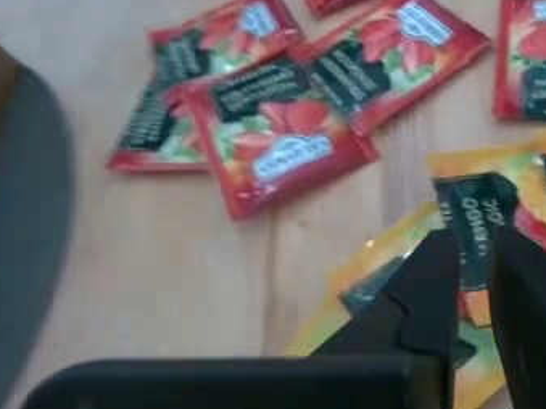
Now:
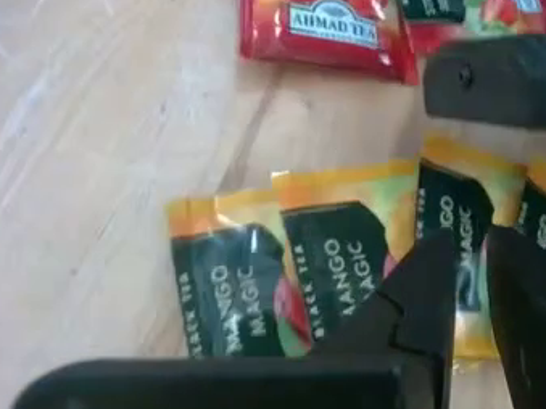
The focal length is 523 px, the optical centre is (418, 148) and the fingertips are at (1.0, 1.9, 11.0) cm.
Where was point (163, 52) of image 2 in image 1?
[188, 249]
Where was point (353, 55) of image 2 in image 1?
[317, 168]
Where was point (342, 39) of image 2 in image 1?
[303, 162]
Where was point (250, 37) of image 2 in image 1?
[235, 205]
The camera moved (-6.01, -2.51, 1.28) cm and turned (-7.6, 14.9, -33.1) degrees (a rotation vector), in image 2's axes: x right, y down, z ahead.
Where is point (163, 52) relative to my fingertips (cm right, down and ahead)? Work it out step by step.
In image 1: (188, 249)
Lens distortion: small
Without the rotation = (188, 249) rotated by (7.6, -14.9, 33.1) degrees = (6, -16)
Parallax in x = 6 - 163 = -157 px
Pixels from centre = 6 - 418 = -412 px
Depth = (focal length * move right - pixels from centre * move ahead) / parallax = (523 * (-6.01) - (-412) * 1.28) / (-157) = (-3143.23 - (-527.36)) / (-157) = -2615.87 / (-157) = 16.7 cm
Right of the camera = (x - centre x) * depth / focal length = (163 - 418) * 16.7 / 523 = -8.1 cm
Down from the camera = (y - centre y) * depth / focal length = (52 - 148) * 16.7 / 523 = -3.1 cm
From the fingertips = (right, down, depth) - fingertips = (-8.1, -3.1, 16.7) - (1.0, 1.9, 11.0) = (-9.1, -5.0, 5.7) cm
Between the fingers? no
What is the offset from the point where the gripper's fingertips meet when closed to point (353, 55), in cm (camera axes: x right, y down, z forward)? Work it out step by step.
In image 1: (317, 168)
Lens distortion: small
Without the rotation = (317, 168) rotated by (7.6, -14.9, 33.1) degrees = (198, -5)
Parallax in x = 198 - 353 = -155 px
Pixels from centre = 198 - 418 = -220 px
Depth = (focal length * move right - pixels from centre * move ahead) / parallax = (523 * (-6.01) - (-220) * 1.28) / (-155) = (-3143.23 - (-281.6)) / (-155) = -2861.63 / (-155) = 18.5 cm
Right of the camera = (x - centre x) * depth / focal length = (353 - 418) * 18.5 / 523 = -2.3 cm
Down from the camera = (y - centre y) * depth / focal length = (55 - 148) * 18.5 / 523 = -3.3 cm
From the fingertips = (right, down, depth) - fingertips = (-2.3, -3.3, 18.5) - (1.0, 1.9, 11.0) = (-3.3, -5.2, 7.5) cm
Between the fingers? no
